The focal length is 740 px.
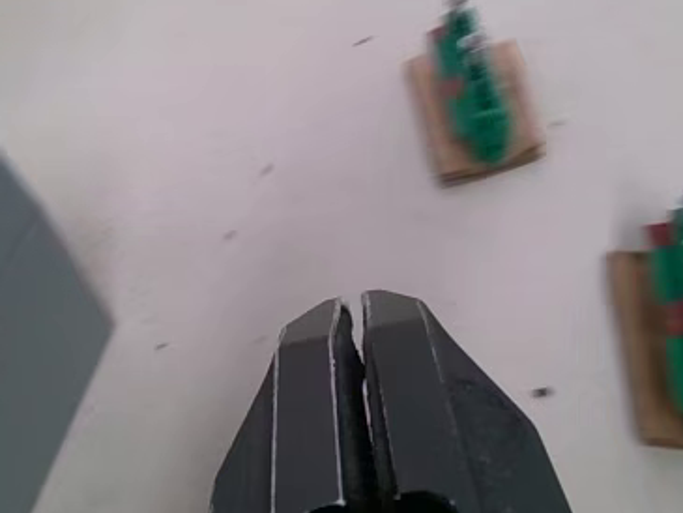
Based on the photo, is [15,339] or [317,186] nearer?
[15,339]

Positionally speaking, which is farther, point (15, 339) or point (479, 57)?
point (479, 57)

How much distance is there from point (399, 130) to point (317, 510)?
0.14 metres

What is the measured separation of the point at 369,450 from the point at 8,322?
8.8cm

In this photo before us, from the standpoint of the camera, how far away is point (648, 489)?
13.4 cm

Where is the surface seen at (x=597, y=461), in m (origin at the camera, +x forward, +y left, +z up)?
(0.138, -0.048, -0.038)

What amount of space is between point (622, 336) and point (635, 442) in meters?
0.02

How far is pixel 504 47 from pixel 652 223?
0.07 m

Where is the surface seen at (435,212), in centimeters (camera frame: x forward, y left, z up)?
(17.7, -2.2, 1.0)

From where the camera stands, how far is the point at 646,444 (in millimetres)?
139

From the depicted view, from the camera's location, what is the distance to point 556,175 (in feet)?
0.60

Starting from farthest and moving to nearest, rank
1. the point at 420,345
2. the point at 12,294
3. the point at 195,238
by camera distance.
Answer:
1. the point at 195,238
2. the point at 12,294
3. the point at 420,345

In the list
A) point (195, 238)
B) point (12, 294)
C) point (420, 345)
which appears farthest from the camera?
point (195, 238)

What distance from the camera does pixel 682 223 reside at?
0.16 meters

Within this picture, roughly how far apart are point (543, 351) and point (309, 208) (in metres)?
0.06

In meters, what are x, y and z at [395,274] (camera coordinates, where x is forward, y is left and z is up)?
(0.167, -0.012, -0.004)

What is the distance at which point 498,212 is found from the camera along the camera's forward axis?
176 mm

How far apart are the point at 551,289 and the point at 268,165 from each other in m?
0.08

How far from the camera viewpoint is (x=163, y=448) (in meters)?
0.15

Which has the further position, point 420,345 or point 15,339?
point 15,339

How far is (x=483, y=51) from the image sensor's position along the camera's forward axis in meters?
0.21

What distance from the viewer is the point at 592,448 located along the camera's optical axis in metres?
0.14

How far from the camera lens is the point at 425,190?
18.1 cm
